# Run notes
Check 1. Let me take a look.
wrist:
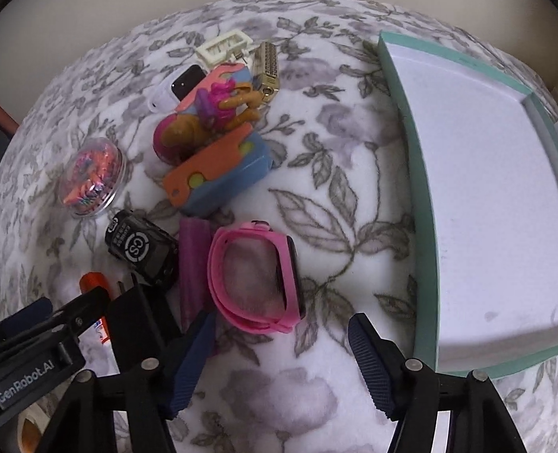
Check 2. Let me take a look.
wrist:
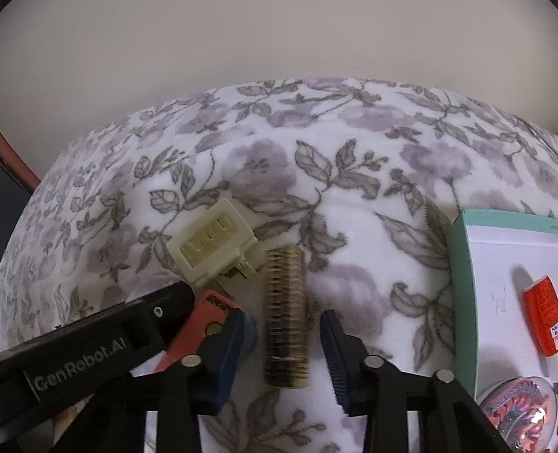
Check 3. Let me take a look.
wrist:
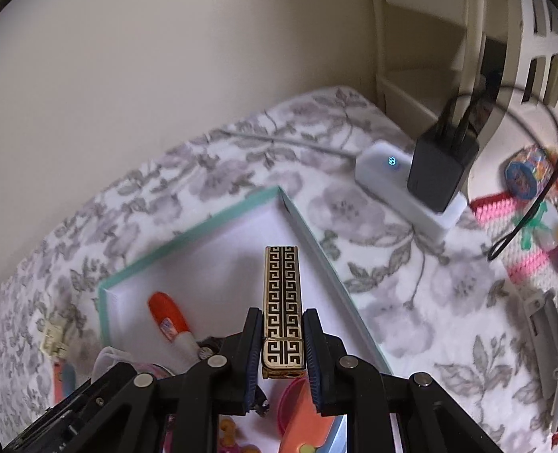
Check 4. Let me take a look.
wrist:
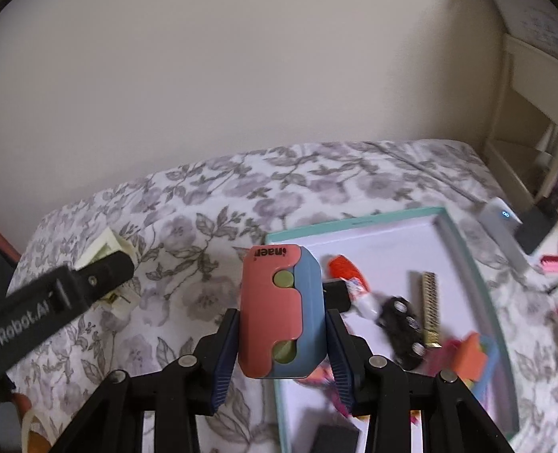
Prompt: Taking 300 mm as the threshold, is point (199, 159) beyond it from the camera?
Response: yes

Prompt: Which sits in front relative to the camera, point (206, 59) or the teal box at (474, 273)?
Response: teal box at (474, 273)

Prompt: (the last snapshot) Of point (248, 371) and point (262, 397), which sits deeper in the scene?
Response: point (262, 397)

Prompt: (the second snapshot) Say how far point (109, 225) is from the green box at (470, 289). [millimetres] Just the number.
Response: 312

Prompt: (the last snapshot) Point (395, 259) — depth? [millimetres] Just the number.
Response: 262

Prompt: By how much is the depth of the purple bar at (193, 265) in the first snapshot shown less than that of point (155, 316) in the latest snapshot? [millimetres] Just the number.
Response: 141

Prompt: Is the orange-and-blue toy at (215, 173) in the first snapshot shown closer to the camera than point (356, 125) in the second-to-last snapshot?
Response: yes

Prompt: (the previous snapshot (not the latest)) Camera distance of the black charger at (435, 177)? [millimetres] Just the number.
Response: 157

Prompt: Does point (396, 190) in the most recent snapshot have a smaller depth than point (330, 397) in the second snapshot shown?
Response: no

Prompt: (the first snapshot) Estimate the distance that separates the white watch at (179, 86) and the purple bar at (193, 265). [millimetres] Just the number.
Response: 157

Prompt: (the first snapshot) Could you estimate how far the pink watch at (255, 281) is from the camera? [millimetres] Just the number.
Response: 139

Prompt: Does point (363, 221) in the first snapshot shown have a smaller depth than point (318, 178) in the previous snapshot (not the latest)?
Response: yes

